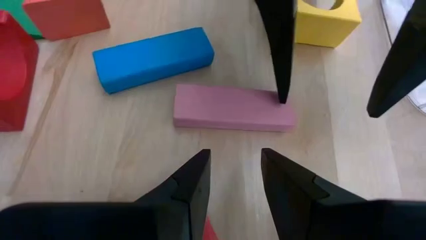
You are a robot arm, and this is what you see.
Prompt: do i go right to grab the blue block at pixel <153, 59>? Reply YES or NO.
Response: NO.

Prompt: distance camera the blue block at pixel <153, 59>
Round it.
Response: 14 centimetres.

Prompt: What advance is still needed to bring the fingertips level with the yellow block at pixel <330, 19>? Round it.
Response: 8 centimetres.

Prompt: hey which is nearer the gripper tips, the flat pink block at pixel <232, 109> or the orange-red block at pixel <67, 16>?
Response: The flat pink block.

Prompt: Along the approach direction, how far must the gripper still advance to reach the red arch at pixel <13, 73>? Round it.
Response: 3 centimetres.

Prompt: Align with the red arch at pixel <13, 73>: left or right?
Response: Left.

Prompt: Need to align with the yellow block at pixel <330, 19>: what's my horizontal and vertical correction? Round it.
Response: 7 centimetres to the right, 7 centimetres up.

